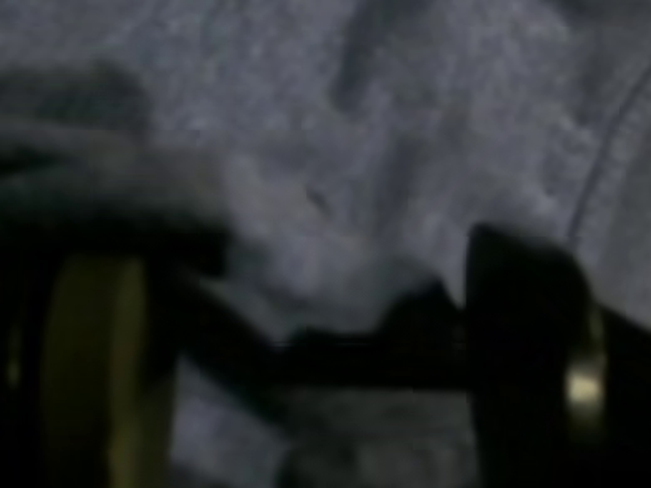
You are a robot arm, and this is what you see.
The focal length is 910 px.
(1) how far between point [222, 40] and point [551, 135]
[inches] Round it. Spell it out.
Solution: three inches
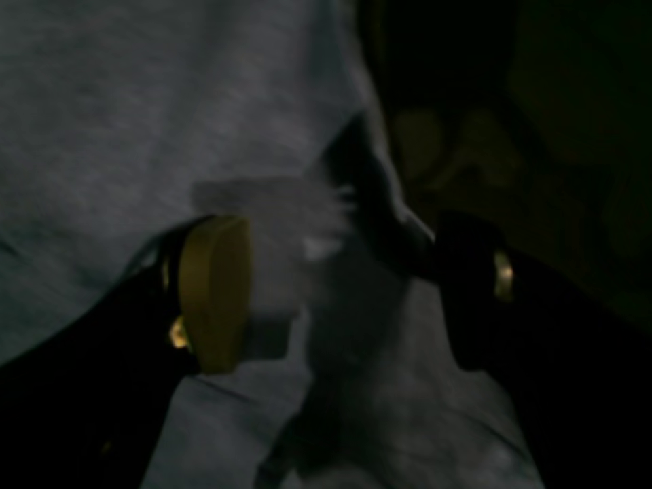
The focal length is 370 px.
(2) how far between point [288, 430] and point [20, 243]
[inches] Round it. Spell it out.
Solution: five inches
